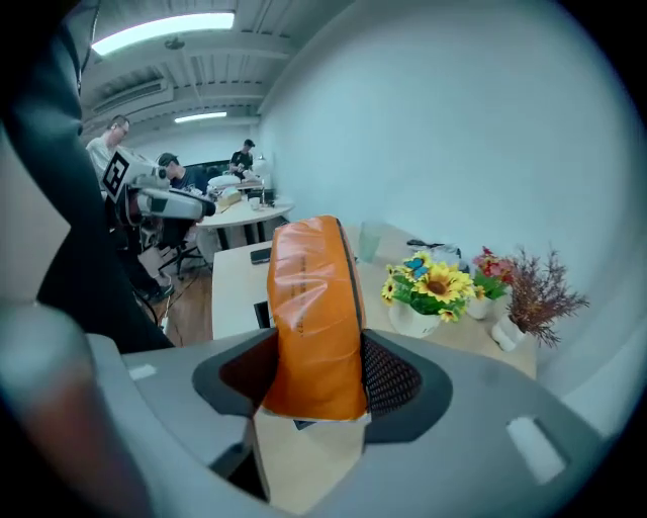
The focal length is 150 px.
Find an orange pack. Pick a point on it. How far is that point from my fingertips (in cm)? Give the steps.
Where the fingertips would meet: pixel (312, 327), depth: about 10.7 cm
Orange pack: pixel (313, 281), depth: about 9.6 cm
Ahead = object depth - fingertip depth = 9.6 - 10.7 = -1.1 cm
Right of the fingertips: about 0.2 cm
Down from the fingertips: about -3.7 cm
Straight-line distance = sqrt(ahead^2 + right^2 + down^2) = sqrt((-1.1)^2 + 0.2^2 + (-3.7)^2) = 3.9 cm
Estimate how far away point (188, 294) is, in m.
1.261
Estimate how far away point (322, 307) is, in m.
0.086
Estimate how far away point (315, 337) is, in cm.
7.6
